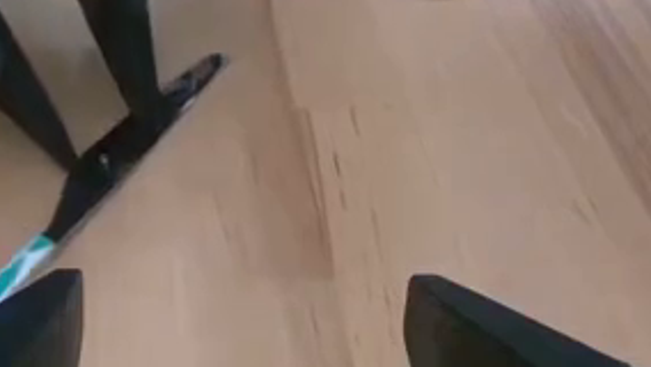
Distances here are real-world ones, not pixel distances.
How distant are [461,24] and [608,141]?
77 mm

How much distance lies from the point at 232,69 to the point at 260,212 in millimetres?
70

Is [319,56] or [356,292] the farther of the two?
[319,56]

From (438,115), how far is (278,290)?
0.332 ft

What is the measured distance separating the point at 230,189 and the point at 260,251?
0.027 metres

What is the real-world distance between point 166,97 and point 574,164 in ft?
0.487

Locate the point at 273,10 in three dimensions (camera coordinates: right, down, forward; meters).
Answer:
(-0.023, -0.074, 0.319)

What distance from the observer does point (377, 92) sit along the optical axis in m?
0.294

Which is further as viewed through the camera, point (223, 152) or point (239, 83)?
point (239, 83)

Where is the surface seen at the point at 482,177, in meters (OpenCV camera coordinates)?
(0.052, -0.002, 0.273)

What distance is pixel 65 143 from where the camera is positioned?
9.54 inches

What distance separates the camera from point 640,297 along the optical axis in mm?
249

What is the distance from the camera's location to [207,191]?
0.816 ft

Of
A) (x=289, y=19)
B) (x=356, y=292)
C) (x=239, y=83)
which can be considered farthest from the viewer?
(x=289, y=19)

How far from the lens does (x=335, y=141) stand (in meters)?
0.273

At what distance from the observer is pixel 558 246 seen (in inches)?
10.14

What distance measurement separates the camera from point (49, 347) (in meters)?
0.082

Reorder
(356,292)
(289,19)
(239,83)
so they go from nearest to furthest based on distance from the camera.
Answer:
1. (356,292)
2. (239,83)
3. (289,19)

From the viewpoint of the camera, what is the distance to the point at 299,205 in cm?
25.1

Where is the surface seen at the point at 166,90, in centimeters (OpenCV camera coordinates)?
(-6.1, -3.5, 27.7)

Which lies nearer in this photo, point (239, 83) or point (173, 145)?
point (173, 145)

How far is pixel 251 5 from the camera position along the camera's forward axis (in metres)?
0.319

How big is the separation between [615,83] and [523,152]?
2.40 inches
